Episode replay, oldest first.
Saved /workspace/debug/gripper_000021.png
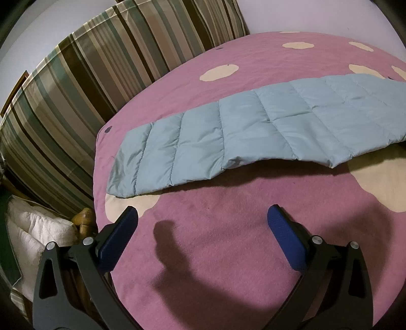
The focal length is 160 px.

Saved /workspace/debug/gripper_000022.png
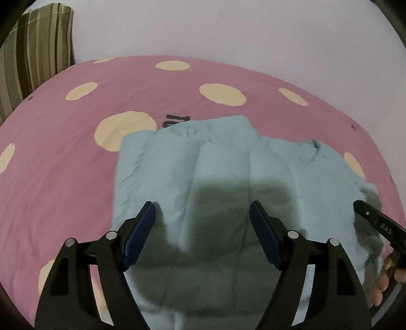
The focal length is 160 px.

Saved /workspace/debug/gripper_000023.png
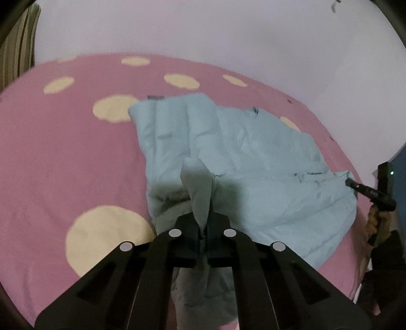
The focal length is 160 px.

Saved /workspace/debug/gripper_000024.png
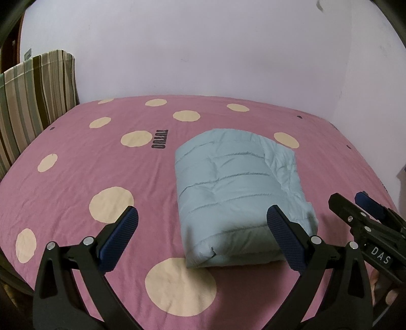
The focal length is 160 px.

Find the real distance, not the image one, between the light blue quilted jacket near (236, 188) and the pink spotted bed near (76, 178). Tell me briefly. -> About 38.8 cm, straight-line.
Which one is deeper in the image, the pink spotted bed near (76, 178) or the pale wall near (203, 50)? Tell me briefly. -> The pale wall is further away.
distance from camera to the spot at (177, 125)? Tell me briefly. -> Close to 53.1 cm.
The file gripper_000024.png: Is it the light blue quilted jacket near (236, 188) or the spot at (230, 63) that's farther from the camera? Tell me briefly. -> That would be the spot at (230, 63).
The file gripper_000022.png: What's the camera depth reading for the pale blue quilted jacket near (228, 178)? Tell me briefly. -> Somewhere near 15.7 cm.
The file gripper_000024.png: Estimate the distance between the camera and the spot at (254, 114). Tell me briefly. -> 67.1 cm from the camera.
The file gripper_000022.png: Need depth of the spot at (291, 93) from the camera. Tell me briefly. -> About 44.5 cm from the camera.
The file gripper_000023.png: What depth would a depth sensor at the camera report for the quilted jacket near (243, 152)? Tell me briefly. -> Around 23.3 cm.
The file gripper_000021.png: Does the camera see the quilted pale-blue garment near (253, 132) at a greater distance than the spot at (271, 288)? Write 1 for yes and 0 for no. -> 1
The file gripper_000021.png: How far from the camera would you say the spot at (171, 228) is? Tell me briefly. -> Around 12.4 cm.
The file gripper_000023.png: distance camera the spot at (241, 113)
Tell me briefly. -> Approximately 30.5 cm.
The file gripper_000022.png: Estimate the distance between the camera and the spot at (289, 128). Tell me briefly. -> I'd say 29.5 cm.
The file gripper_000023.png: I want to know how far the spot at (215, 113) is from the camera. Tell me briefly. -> It's 27.3 cm away.
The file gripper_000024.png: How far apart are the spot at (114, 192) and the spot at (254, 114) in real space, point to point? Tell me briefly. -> They're about 64.7 cm apart.
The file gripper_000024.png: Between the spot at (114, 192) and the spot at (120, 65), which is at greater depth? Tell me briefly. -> The spot at (120, 65).
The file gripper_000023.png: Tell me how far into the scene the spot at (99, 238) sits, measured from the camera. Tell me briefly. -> Approximately 11.8 cm.
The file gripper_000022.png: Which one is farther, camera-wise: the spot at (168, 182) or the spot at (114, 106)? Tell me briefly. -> The more distant is the spot at (114, 106).
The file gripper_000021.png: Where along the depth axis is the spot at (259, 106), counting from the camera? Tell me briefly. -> 16.3 cm.
